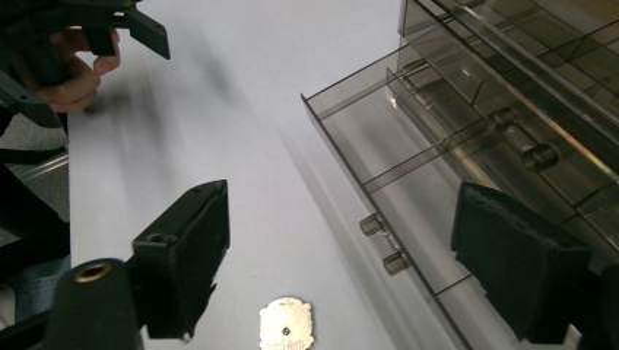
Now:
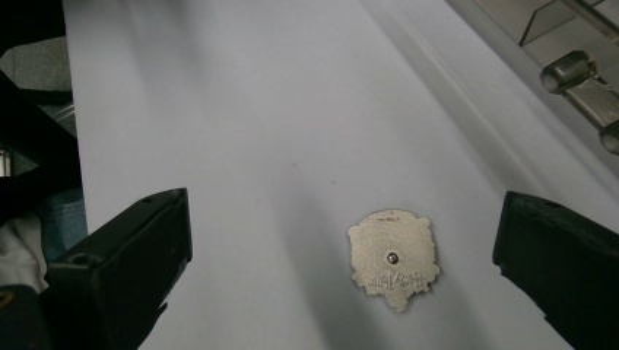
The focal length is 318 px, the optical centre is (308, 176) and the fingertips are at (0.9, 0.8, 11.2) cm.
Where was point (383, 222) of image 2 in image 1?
[282, 305]
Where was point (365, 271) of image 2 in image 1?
[268, 340]
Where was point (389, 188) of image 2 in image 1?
[289, 282]
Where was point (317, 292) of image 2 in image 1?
out of view
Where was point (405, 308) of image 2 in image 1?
out of view
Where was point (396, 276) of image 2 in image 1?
[287, 343]
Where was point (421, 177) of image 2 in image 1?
[309, 274]
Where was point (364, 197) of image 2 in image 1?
[272, 288]
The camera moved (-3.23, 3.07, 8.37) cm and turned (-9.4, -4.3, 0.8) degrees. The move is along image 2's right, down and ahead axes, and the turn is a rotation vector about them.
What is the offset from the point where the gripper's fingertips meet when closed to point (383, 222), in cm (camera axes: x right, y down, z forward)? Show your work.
Match in image 1: (282, 305)
Lens distortion: small
Corrected for the turn = (282, 305) rotated by (9.4, 4.3, -0.8) degrees = (308, 247)
Disparity in x = 308 - 383 = -75 px
Pixels from centre = 308 - 308 = 0 px
Depth = (focal length × move right - pixels from centre × move ahead) / disparity = (318 × (-3.23) - 0 × 8.37) / (-75) = (-1027.14 - 0) / (-75) = -1027.14 / (-75) = 13.7 cm
Right of the camera = (x - centre x) × depth / focal length = (383 - 308) × 13.7 / 318 = 3.2 cm
Down from the camera = (y - centre y) × depth / focal length = (222 - 176) × 13.7 / 318 = 2.0 cm
Offset = (right, down, depth) - fingertips = (3.2, 2.0, 13.7) - (0.9, 0.8, 11.2) = (2.3, 1.2, 2.5) cm
Between the fingers? no
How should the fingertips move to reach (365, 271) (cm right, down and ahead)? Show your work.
Match in image 1: (268, 340)
Lens distortion: small
Corrected for the turn = (268, 340) rotated by (9.4, 4.3, -0.8) degrees = (296, 278)
Disparity in x = 296 - 365 = -69 px
Pixels from centre = 296 - 308 = -12 px
Depth = (focal length × move right - pixels from centre × move ahead) / disparity = (318 × (-3.23) - (-12) × 8.37) / (-69) = (-1027.14 - (-100.44)) / (-69) = -926.7 / (-69) = 13.4 cm
Right of the camera = (x - centre x) × depth / focal length = (365 - 308) × 13.4 / 318 = 2.4 cm
Down from the camera = (y - centre y) × depth / focal length = (271 - 176) × 13.4 / 318 = 4.0 cm
Offset = (right, down, depth) - fingertips = (2.4, 4.0, 13.4) - (0.9, 0.8, 11.2) = (1.5, 3.2, 2.2) cm
Between the fingers? no
